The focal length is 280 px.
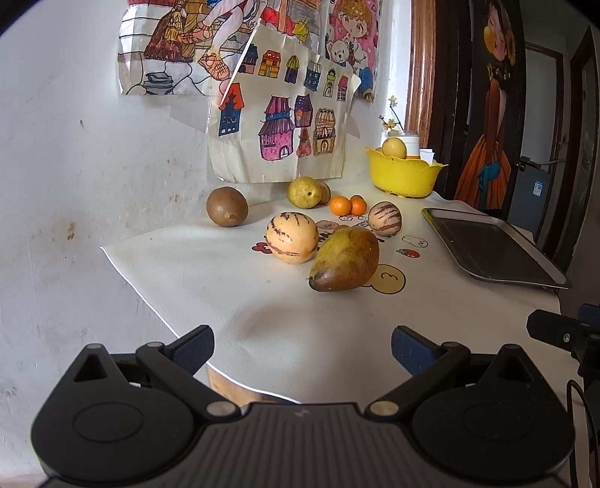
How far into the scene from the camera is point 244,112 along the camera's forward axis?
369 millimetres

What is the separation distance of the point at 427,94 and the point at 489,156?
0.620 metres

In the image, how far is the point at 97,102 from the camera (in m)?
0.205

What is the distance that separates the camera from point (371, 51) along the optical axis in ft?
1.837

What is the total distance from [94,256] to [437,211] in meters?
0.599

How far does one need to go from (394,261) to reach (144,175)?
1.060 ft

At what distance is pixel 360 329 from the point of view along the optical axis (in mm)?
202

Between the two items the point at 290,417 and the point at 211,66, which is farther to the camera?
the point at 211,66

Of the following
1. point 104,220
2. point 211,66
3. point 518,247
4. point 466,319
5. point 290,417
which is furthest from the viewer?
point 518,247

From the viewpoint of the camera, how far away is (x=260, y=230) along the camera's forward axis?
0.360m

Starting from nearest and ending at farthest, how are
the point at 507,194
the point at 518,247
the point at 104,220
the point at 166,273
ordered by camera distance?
the point at 166,273, the point at 104,220, the point at 518,247, the point at 507,194

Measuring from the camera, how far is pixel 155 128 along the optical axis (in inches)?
10.98

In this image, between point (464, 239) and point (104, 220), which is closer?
point (104, 220)

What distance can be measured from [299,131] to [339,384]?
438 mm

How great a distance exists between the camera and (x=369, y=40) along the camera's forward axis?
0.537 metres

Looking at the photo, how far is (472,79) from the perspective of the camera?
2.487 feet

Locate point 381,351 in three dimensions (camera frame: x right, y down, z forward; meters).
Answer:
(0.055, 0.063, 0.182)

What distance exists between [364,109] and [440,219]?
1.165 feet

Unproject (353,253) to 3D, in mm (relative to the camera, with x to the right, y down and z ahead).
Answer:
(41, -6, 224)

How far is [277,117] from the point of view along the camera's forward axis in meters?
0.421

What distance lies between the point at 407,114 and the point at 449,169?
1.080 ft

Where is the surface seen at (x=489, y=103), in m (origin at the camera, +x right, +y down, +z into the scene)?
(0.809, -0.679, 0.857)
